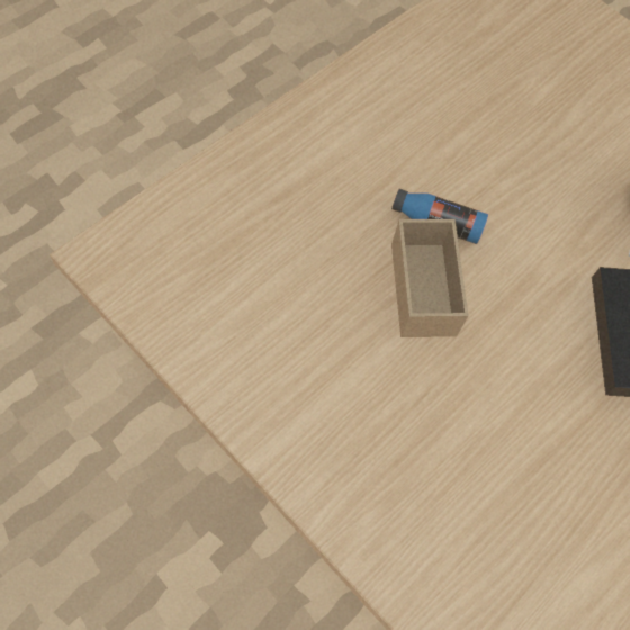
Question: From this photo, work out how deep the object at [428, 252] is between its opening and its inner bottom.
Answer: 5.8cm.

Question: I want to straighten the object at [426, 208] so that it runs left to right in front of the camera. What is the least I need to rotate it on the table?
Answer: 21°.

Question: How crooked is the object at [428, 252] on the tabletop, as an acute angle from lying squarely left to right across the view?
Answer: 87°.

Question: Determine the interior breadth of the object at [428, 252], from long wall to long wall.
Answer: 6.4cm.

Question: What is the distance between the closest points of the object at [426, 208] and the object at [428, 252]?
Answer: 0.7cm.

